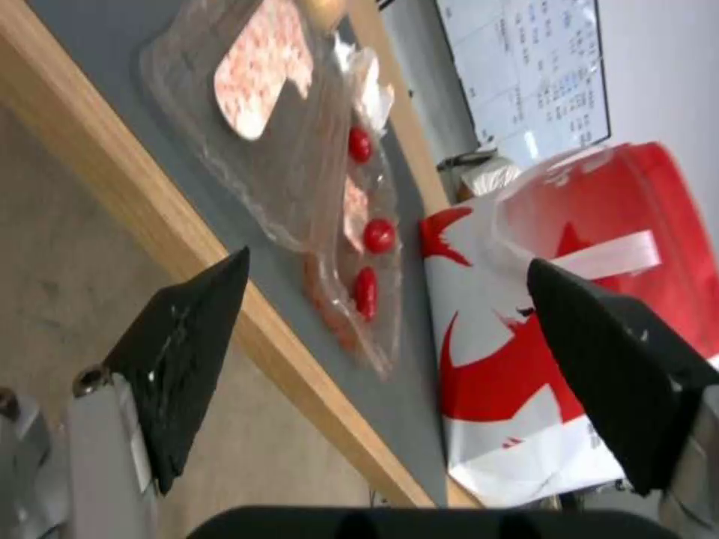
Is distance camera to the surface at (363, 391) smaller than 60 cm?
Yes
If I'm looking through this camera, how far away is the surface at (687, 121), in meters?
Roughly 2.658 m
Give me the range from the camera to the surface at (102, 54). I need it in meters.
Roughly 0.142 m
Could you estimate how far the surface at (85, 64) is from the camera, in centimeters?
Roughly 13.6 cm
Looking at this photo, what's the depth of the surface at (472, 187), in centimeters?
Roughly 207.9 cm
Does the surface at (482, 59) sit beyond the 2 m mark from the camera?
Yes
